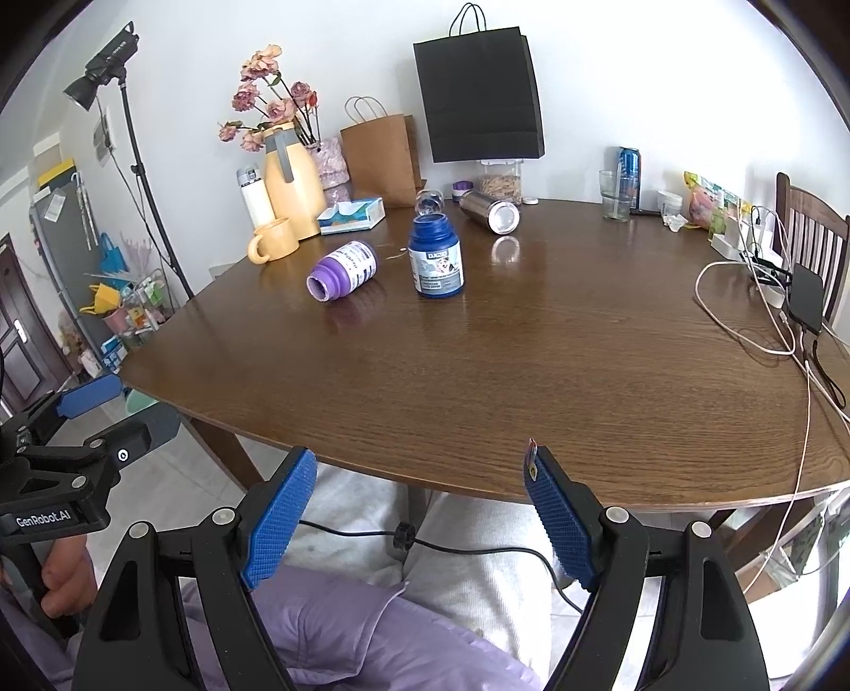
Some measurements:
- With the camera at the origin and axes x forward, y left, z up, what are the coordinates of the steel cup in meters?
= (0.503, -0.115, 0.247)
